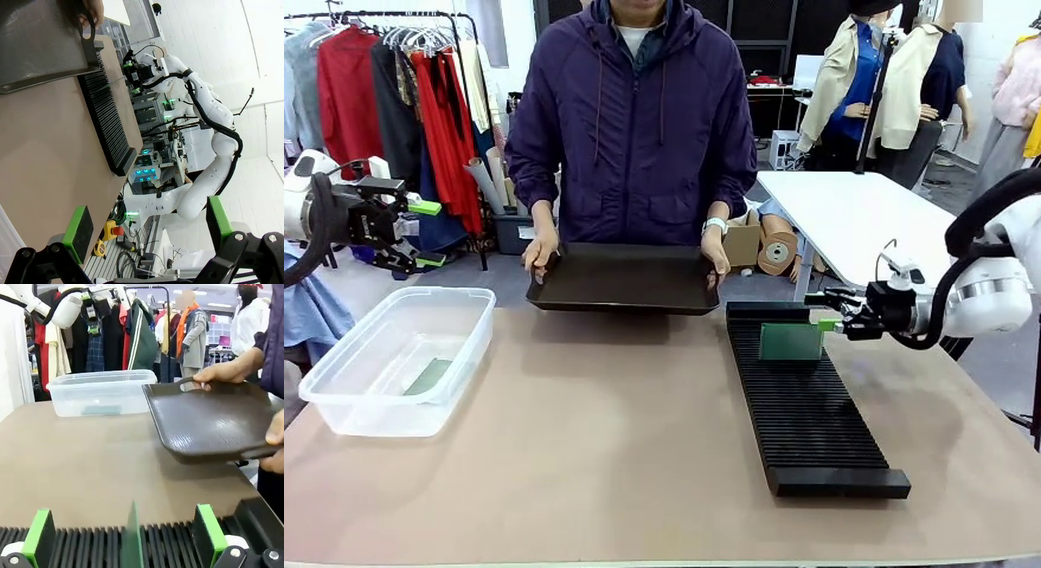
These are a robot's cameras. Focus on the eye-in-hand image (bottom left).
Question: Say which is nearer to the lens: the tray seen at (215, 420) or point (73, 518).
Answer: point (73, 518)

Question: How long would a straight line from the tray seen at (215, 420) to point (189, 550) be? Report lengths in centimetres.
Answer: around 27.4cm

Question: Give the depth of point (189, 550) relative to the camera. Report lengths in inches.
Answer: around 10.3in

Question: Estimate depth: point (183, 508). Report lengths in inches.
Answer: around 14.1in

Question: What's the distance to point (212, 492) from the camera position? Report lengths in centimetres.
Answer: around 39.2cm

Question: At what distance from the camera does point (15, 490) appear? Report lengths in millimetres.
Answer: around 401mm

